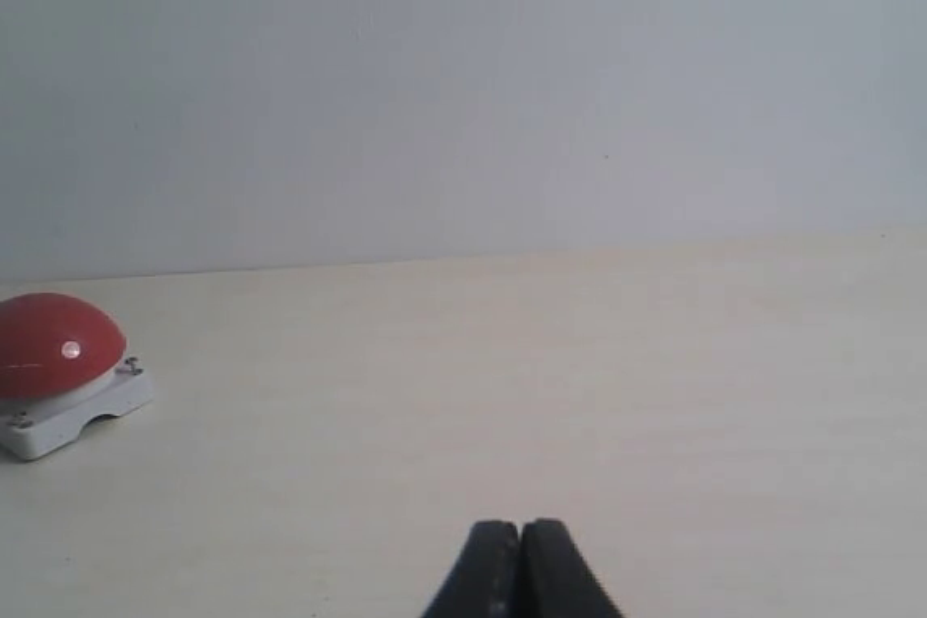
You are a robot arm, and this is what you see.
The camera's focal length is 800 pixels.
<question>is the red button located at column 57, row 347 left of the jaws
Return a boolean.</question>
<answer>True</answer>
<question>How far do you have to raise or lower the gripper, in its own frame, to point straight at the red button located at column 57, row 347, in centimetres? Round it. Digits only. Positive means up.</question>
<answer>-8</answer>
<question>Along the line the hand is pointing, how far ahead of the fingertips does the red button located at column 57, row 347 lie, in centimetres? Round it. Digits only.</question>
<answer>34</answer>
